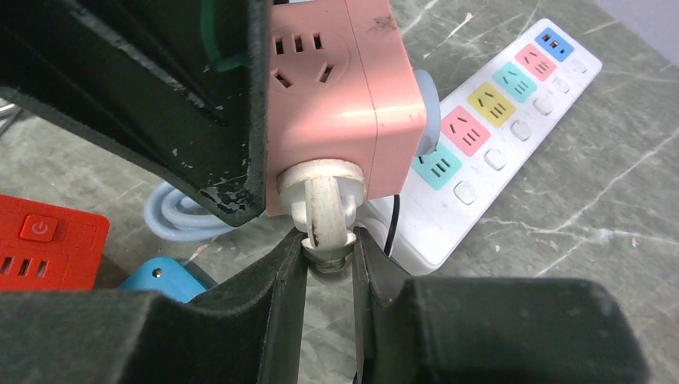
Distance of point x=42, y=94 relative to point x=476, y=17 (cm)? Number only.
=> 40.4
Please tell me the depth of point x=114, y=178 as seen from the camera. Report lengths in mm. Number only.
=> 245
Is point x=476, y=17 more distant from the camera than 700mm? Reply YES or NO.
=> NO.
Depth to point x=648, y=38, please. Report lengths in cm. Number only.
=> 41.7
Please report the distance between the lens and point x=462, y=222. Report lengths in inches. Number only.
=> 9.9
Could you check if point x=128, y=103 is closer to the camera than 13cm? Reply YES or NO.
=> YES.
